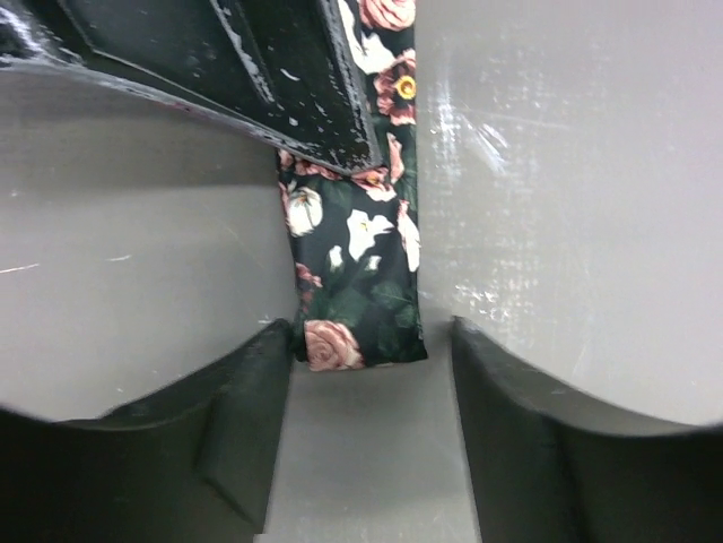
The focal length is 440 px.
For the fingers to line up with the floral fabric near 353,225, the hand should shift 0.5 cm left.
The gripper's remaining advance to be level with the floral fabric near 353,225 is 1.7 cm.
